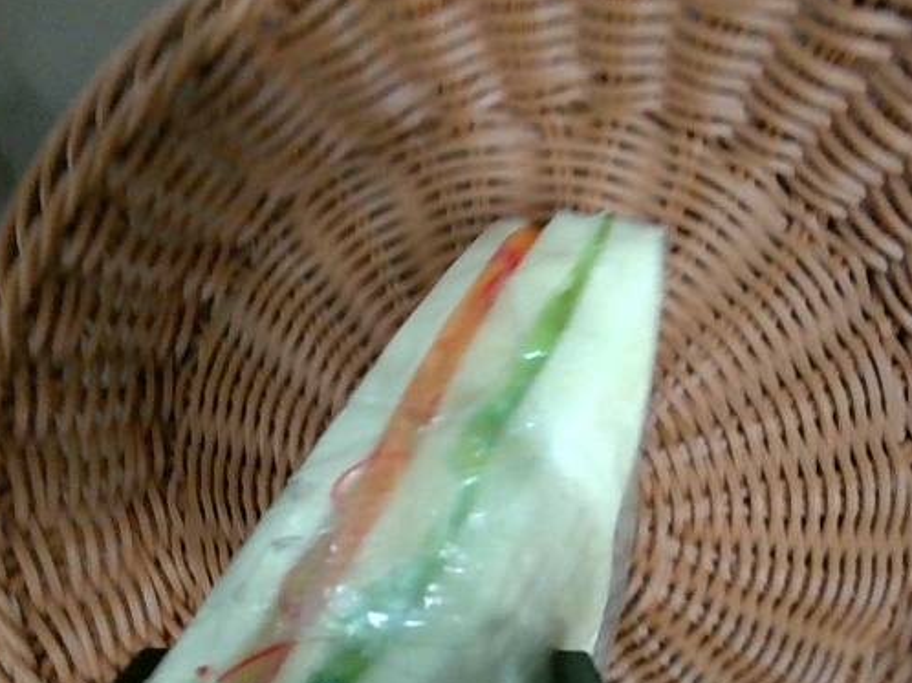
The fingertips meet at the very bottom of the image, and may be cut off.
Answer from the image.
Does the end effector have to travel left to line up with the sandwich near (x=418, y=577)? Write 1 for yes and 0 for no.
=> 0
